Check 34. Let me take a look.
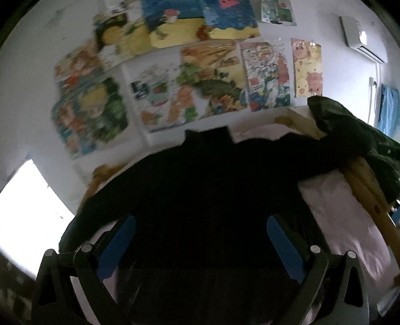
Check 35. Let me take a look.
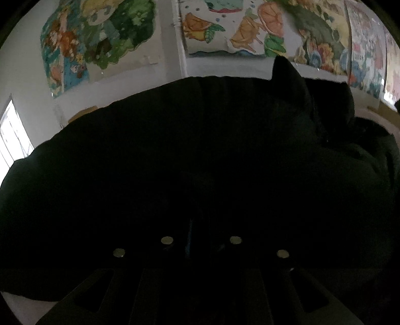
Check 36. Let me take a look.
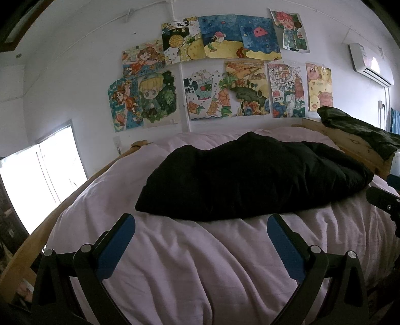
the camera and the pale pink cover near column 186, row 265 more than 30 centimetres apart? no
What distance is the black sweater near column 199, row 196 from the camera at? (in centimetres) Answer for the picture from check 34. 45.7 centimetres
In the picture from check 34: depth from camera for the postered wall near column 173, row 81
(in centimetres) 62.0 centimetres
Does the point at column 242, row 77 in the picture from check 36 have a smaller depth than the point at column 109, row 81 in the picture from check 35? no
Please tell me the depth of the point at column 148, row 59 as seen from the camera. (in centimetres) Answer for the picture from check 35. 32.8 centimetres
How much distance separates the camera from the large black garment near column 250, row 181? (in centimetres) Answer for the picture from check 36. 24.2 centimetres
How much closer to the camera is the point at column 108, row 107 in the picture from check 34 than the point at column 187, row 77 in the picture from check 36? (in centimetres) 21.2 centimetres
